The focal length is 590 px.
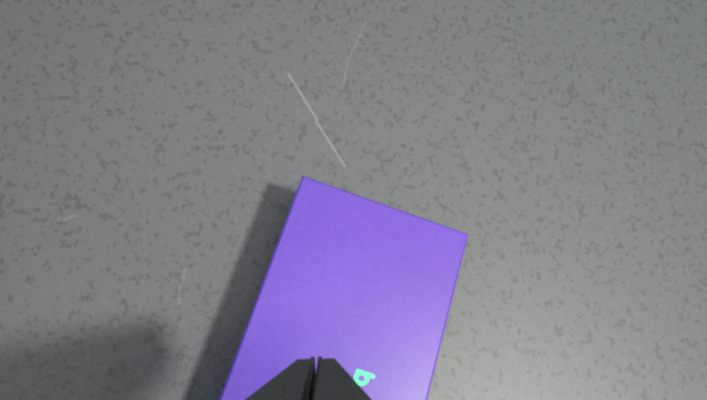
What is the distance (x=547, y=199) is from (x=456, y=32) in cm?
9.8

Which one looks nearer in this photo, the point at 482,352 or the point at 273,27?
the point at 482,352

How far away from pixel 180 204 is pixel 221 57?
0.074 m

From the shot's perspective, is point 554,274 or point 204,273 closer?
point 204,273

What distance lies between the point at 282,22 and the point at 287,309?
146mm

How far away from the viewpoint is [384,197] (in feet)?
0.876

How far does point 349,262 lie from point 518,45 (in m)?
0.158

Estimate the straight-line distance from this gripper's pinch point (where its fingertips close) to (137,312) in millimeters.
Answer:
123

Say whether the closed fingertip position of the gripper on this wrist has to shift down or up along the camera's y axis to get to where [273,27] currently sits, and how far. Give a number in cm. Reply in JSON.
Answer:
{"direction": "up", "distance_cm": 12.9}

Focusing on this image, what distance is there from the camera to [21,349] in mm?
223

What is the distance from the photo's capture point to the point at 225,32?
0.281 metres

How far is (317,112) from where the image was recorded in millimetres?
275

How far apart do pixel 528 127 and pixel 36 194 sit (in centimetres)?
22.6

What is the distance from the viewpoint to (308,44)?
0.937 feet

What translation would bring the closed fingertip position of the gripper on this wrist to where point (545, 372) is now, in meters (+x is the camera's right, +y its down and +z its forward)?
(0.092, 0.030, 0.114)

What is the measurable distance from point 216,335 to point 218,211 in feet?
0.172

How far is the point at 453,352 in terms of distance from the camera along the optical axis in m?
0.249

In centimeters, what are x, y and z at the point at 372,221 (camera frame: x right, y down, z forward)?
(0.7, 0.8, 23.2)

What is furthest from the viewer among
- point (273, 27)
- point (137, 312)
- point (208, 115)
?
point (273, 27)

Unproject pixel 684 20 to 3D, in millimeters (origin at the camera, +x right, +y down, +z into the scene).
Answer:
(186, -101, 330)

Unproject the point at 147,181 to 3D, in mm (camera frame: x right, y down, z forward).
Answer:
(-88, -8, 252)

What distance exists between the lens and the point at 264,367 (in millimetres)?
208

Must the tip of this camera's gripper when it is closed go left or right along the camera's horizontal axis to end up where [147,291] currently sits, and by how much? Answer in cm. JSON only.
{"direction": "left", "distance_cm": 7.5}

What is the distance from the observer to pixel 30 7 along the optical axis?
26.8 cm

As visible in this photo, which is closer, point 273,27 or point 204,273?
point 204,273

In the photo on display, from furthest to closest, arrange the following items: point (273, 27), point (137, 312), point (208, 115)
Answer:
1. point (273, 27)
2. point (208, 115)
3. point (137, 312)

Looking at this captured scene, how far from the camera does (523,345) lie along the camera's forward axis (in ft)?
0.838
